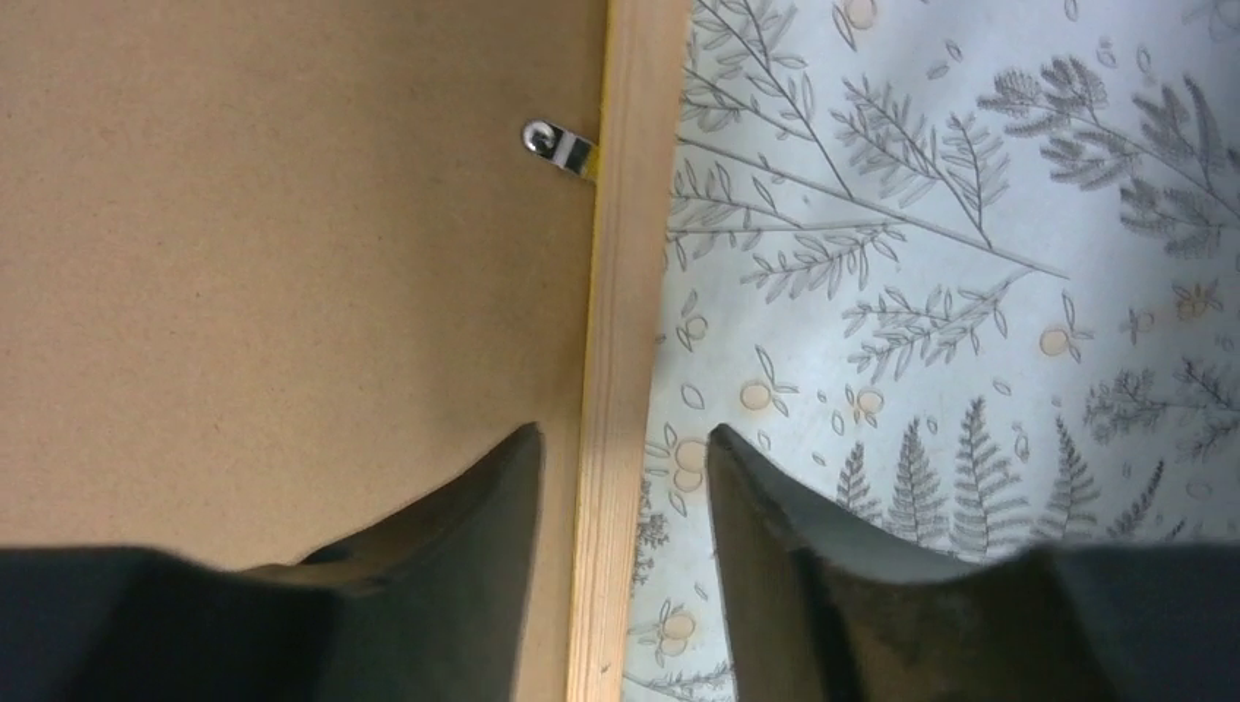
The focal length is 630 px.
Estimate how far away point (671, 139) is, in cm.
14.0
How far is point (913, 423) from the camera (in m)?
0.183
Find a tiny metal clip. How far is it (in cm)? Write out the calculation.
Pixel: (562, 146)
Endpoints: (523, 128), (595, 164)
Apparent span = sqrt((595 - 523)**2 + (164 - 128)**2) = 80 px
Real span ~ 1.7 cm
Depth = focal length * real span / apparent span = 630 * 1.7 / 80 = 13.4 cm
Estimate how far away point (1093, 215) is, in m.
0.168
